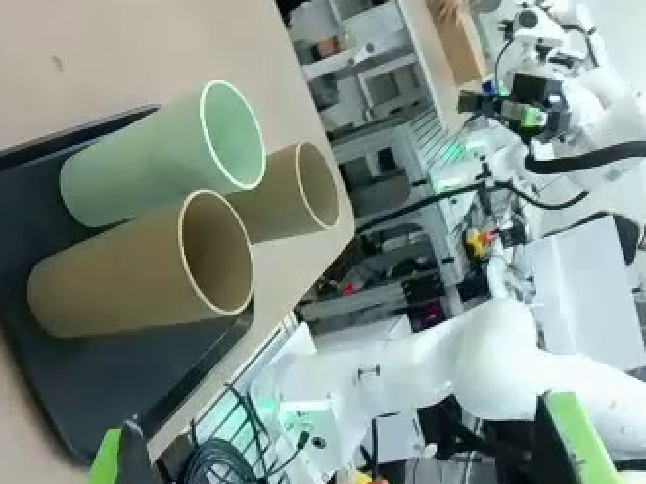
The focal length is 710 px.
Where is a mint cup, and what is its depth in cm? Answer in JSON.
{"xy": [200, 144], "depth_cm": 50.2}
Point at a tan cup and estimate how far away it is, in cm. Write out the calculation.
Location: (169, 267)
Opposite edges: (130, 221), (147, 326)
Span in the image = sqrt((147 - 130)^2 + (326 - 221)^2) = 106 px
Real span ≈ 7.2 cm
Depth = focal length * real span / span in the image = 710 * 7.2 / 106 = 48.2 cm
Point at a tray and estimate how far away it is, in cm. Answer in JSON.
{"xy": [91, 385], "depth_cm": 55.0}
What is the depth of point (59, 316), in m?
0.507
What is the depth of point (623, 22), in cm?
494.4
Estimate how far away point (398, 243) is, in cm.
290.5
